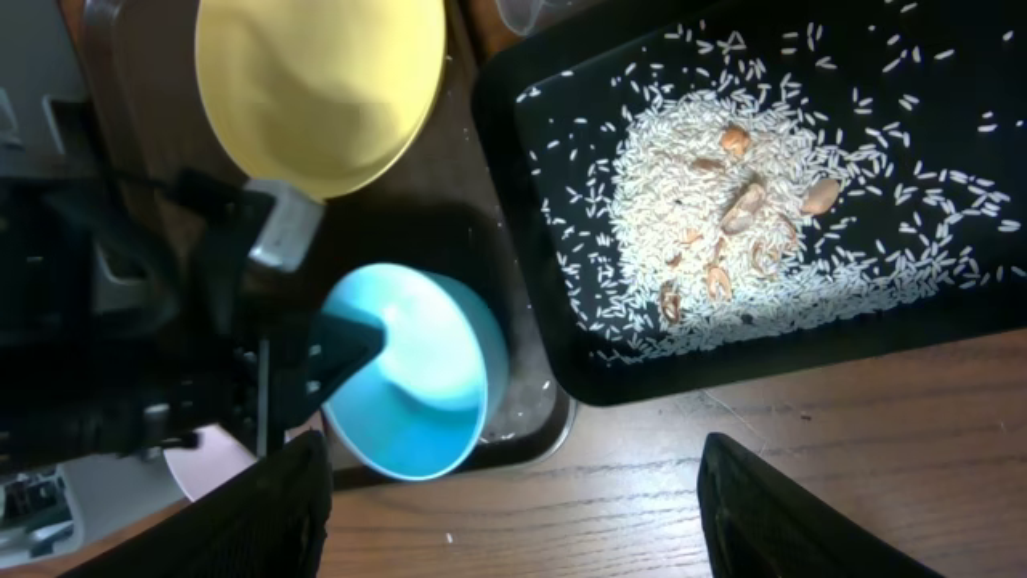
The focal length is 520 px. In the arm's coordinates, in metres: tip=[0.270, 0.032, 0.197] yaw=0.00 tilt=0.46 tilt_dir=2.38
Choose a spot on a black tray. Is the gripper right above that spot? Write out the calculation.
Black tray: pixel (965, 85)
Spot straight below the gripper: (636, 309)
Error right in the image ≈ 0.138 m
Error up in the image ≈ 0.107 m
Image right, in the arm's axes = (cos(yaw), sin(yaw)) = (cos(0.00), sin(0.00)) = (1.000, 0.000)
Image up, in the arm's axes = (-sin(yaw), cos(yaw)) = (0.000, 1.000)
Move = error right · image right + error up · image up = 0.138 · (1.000, 0.000) + 0.107 · (0.000, 1.000) = (0.138, 0.107) m
Goal = tip + move = (0.270, 0.032) + (0.138, 0.107) = (0.408, 0.139) m
Distance to move = √(0.138² + 0.107²) = 0.175 m
Lined up (within 0.02 m)? 0.175 ≥ 0.02, so no
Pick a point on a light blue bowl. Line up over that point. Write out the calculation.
Light blue bowl: pixel (411, 408)
Spot straight below the gripper: (636, 309)
Error right in the image ≈ -0.136 m
Error up in the image ≈ -0.071 m
Image right, in the arm's axes = (cos(yaw), sin(yaw)) = (cos(0.00), sin(0.00)) = (1.000, 0.000)
Image up, in the arm's axes = (-sin(yaw), cos(yaw)) = (0.000, 1.000)
Move = error right · image right + error up · image up = -0.136 · (1.000, 0.000) + (-0.071) · (0.000, 1.000) = (-0.136, -0.071) m
Goal = tip + move = (0.270, 0.032) + (-0.136, -0.071) = (0.134, -0.039) m
Distance to move = √((-0.136)² + (-0.071)²) = 0.153 m
Lined up before moving (within 0.02 m)? 0.153 ≥ 0.02, so no
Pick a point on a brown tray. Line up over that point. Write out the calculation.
Brown tray: pixel (429, 203)
Spot straight below the gripper: (636, 309)
Error right in the image ≈ -0.126 m
Error up in the image ≈ 0.058 m
Image right, in the arm's axes = (cos(yaw), sin(yaw)) = (cos(0.00), sin(0.00)) = (1.000, 0.000)
Image up, in the arm's axes = (-sin(yaw), cos(yaw)) = (0.000, 1.000)
Move = error right · image right + error up · image up = -0.126 · (1.000, 0.000) + 0.058 · (0.000, 1.000) = (-0.126, 0.058) m
Goal = tip + move = (0.270, 0.032) + (-0.126, 0.058) = (0.144, 0.090) m
Distance to move = √((-0.126)² + 0.058²) = 0.139 m
Lined up before moving (within 0.02 m)? 0.139 ≥ 0.02, so no
